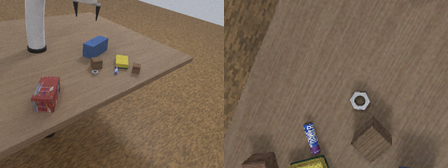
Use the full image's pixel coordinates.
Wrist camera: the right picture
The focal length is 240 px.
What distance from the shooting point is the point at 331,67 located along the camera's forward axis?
14.33 inches

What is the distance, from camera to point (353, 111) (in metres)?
0.370

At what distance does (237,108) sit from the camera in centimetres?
40.6

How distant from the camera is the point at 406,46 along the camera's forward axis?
33.6 centimetres

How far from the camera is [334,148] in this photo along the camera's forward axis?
1.277ft

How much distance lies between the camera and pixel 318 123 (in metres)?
0.386

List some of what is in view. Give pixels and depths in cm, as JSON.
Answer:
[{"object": "battery", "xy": [311, 138], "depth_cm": 37.7}, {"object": "nut", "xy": [360, 104], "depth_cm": 35.9}, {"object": "cube", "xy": [260, 167], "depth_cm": 37.9}, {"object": "block", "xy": [372, 140], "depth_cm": 32.9}]
